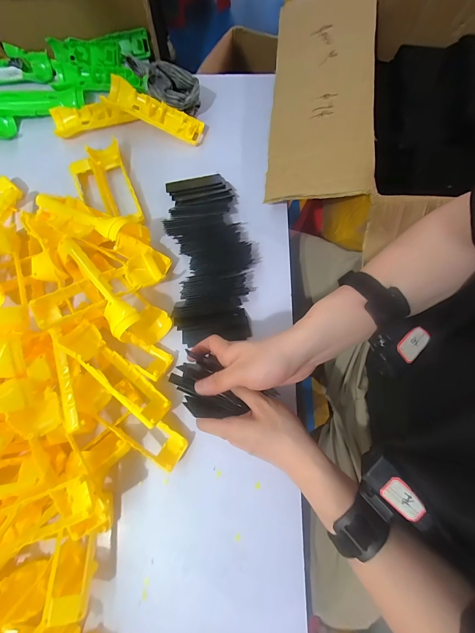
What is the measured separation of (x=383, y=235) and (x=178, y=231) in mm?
294

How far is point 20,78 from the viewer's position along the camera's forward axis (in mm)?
493

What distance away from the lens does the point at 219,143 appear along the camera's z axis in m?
0.48

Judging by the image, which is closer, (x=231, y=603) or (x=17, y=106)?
(x=231, y=603)

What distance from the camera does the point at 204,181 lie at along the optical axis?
0.46 meters

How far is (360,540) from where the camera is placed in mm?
253

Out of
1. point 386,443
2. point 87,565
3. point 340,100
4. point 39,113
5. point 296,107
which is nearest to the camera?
point 386,443

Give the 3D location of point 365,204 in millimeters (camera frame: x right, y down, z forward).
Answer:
(187, -163, 408)

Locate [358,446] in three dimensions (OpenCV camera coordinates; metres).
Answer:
(0.167, 0.181, 0.388)

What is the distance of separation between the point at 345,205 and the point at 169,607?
60.6cm

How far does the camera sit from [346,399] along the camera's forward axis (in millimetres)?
441

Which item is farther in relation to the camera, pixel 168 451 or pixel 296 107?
pixel 296 107

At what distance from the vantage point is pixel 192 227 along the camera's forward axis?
416 mm

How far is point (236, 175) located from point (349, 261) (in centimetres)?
24.1

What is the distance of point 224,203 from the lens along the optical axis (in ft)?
1.43

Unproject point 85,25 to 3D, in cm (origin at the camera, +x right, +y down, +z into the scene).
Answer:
(-28.5, -54.4, 52.3)

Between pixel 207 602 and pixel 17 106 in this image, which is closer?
pixel 207 602

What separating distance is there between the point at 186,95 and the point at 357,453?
0.60m

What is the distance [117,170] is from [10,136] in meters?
0.20

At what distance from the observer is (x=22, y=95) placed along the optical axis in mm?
476

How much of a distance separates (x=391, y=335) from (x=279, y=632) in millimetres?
373

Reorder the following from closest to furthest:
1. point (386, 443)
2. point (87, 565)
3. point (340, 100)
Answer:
point (386, 443) < point (87, 565) < point (340, 100)

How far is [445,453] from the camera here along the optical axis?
0.719 feet
